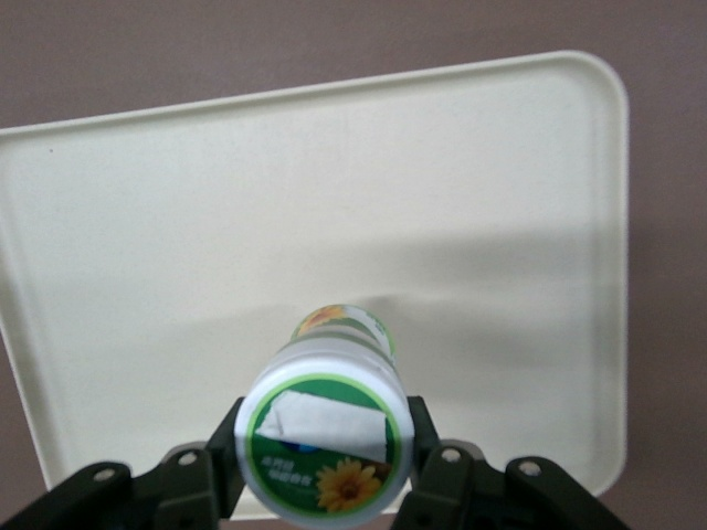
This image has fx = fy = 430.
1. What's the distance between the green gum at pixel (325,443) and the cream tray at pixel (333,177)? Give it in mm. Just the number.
166
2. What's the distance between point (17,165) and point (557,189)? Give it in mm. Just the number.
326
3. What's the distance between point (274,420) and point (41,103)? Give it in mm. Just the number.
256
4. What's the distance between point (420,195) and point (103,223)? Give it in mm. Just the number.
197
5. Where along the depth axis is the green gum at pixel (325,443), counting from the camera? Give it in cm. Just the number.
12.0
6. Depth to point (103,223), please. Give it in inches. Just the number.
10.4
